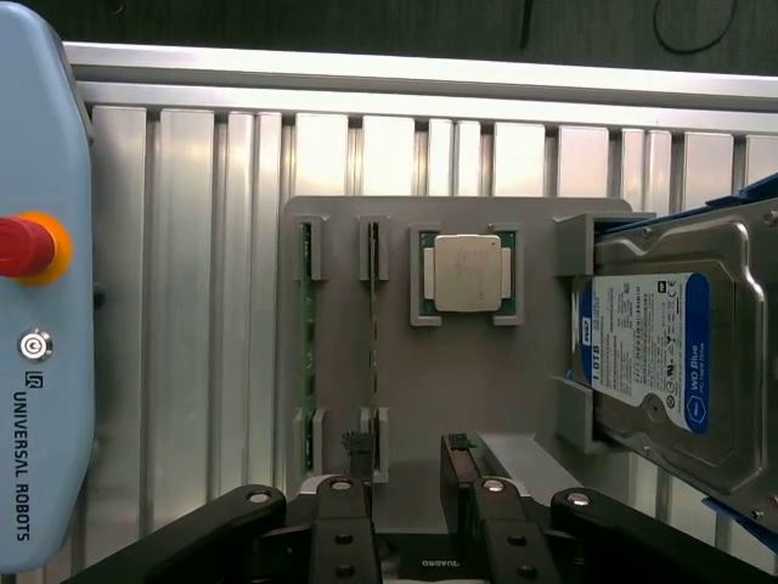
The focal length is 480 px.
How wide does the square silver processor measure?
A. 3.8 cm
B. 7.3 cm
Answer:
A
